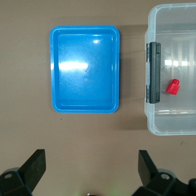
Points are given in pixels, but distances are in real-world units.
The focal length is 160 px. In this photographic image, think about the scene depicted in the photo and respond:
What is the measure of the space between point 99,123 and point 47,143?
0.800 feet

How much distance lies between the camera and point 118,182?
687mm

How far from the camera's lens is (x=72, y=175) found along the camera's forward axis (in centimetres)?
69.4

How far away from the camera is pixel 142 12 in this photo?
597mm

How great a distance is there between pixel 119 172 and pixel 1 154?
1.722 feet

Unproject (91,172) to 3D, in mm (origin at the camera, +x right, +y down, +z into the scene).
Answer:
(-28, 327, 688)

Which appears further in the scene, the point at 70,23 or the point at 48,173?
the point at 48,173

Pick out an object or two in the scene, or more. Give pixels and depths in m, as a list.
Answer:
- red block (172, 86): 0.591 m
- box (182, 123): 0.588 m
- tray (85, 68): 0.635 m

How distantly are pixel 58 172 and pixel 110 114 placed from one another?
13.76 inches

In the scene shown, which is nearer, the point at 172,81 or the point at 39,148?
the point at 172,81

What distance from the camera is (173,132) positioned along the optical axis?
1.546ft

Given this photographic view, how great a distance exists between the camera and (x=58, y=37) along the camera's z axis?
0.623 meters

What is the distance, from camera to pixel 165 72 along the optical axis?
0.618m

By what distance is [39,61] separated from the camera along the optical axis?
0.640m

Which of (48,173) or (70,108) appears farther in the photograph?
(48,173)

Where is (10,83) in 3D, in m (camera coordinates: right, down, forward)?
(-0.362, -0.060, 0.657)

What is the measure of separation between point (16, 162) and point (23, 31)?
1.826 feet

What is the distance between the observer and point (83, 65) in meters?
0.633
